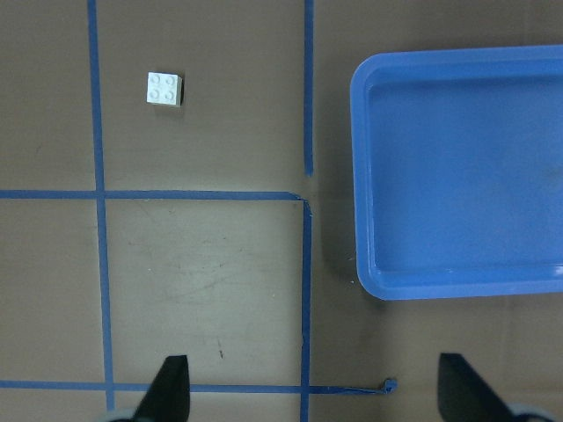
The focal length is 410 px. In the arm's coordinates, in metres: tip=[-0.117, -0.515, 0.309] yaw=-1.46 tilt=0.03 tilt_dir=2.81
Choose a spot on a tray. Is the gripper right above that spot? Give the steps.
Tray: at (458, 127)
Where the gripper would land: (297, 226)
Gap right in the image ≈ 0.183 m
Gap up in the image ≈ 0.113 m
Image right, in the arm's axes = (cos(yaw), sin(yaw)) = (cos(-1.46), sin(-1.46)) = (0.111, -0.994)
Image up, in the arm's axes = (-sin(yaw), cos(yaw)) = (0.994, 0.111)
Move = gap right × image right + gap up × image up = 0.183 × (0.111, -0.994) + 0.113 × (0.994, 0.111) = (0.133, -0.169) m
Target = tip + move = (-0.117, -0.515) + (0.133, -0.169) = (0.016, -0.684) m
Length of the move = √(0.133² + (-0.169)²) = 0.215 m
Lined up (within 0.02 m)? 0.215 ≥ 0.02, so no
